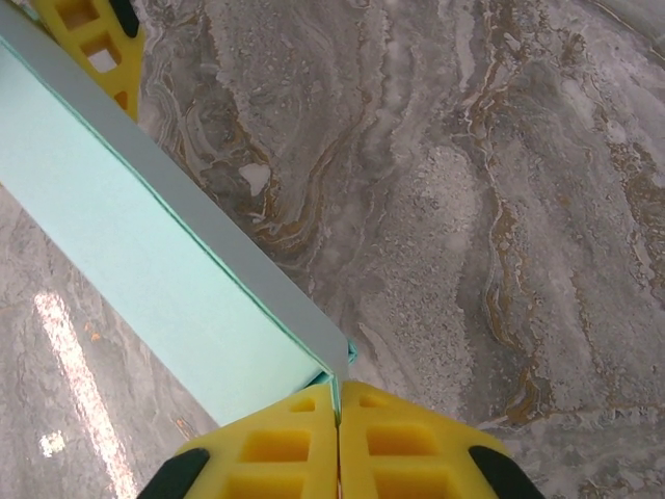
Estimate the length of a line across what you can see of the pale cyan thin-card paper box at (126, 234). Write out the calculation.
Actual size ≈ 3.8 cm
Edge pixels: (85, 275), (185, 176)
Size in pixels = √((185 - 85)² + (275 - 176)²) = 141 px
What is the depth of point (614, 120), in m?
0.266
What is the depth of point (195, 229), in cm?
9.9
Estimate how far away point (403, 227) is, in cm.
24.2
